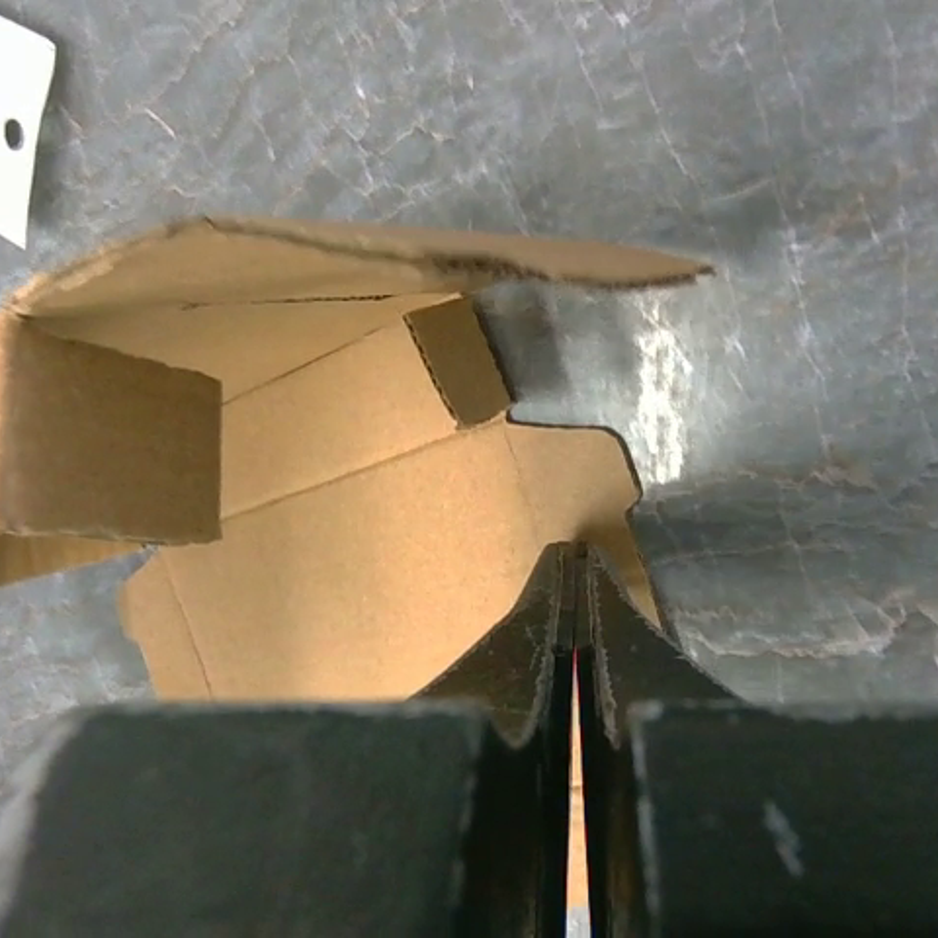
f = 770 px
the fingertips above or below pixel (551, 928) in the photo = above
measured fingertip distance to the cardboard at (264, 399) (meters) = 0.09
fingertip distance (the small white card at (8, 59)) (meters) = 0.19
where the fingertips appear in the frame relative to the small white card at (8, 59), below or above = below
